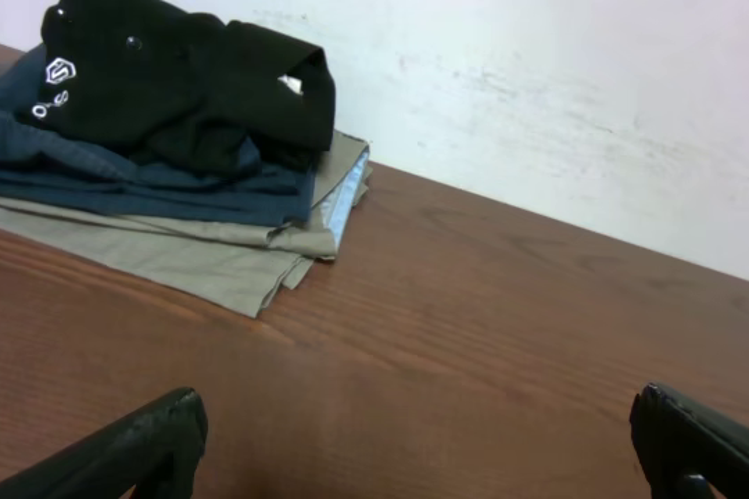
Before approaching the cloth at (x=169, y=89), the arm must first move 19.7 centimeters to the left and 3.1 centimeters up.
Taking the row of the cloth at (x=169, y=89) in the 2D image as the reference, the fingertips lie below it.
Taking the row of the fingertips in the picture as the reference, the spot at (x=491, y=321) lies above it.
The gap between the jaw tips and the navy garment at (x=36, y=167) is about 36.0 centimeters.
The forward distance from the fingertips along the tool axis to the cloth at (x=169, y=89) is 29.9 centimeters.
